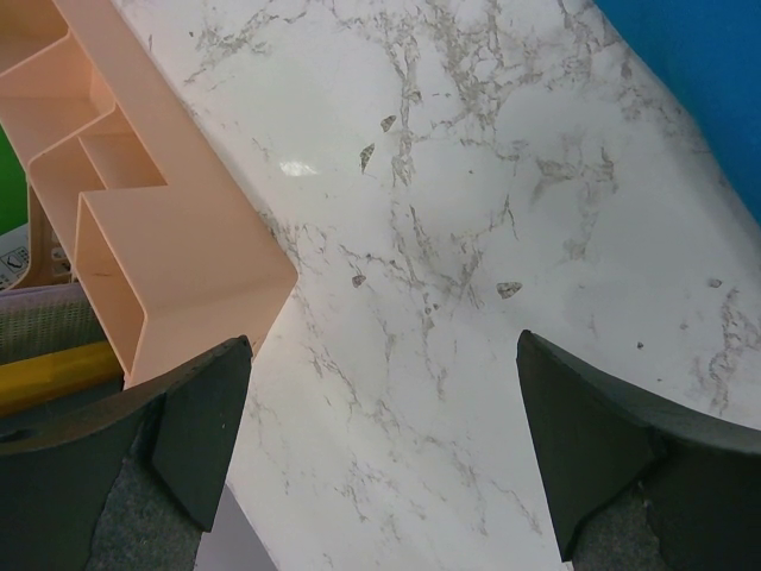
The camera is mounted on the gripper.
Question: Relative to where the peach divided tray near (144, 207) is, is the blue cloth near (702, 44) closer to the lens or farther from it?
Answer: Closer

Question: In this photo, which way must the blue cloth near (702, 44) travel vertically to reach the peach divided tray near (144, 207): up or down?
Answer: Down

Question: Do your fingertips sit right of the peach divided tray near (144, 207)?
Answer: Yes

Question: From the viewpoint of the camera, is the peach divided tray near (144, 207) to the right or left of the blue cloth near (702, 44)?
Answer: Left

